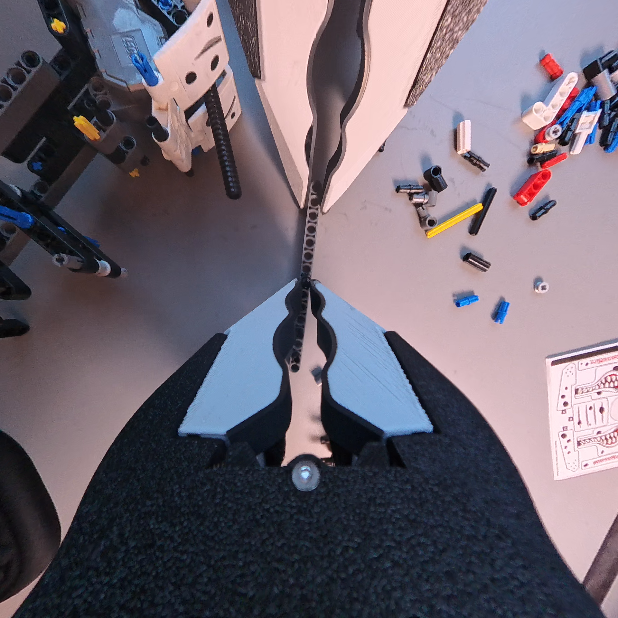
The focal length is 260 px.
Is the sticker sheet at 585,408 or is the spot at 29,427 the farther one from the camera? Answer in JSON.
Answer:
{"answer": "sticker sheet at 585,408"}
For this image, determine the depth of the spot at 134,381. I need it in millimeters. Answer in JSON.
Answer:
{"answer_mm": 170}
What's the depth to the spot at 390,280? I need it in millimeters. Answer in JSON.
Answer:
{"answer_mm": 175}
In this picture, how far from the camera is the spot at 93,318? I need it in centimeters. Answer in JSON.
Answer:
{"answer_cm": 16}
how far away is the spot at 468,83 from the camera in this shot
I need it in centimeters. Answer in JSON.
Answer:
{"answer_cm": 16}
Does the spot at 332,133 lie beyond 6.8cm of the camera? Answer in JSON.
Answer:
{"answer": true}
